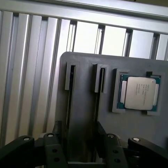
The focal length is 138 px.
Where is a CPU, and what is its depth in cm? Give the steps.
Position in the image: (139, 92)
Edge pixels: (118, 91), (158, 94)
Span in pixels = √((158 - 118)² + (94 - 91)²) = 40 px
Actual span ≈ 5.2 cm
Distance = focal length · actual span / span in pixels = 138 · 5.2 / 40 = 17.9 cm
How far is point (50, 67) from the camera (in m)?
0.194
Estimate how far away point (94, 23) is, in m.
0.191
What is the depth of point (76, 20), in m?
0.191
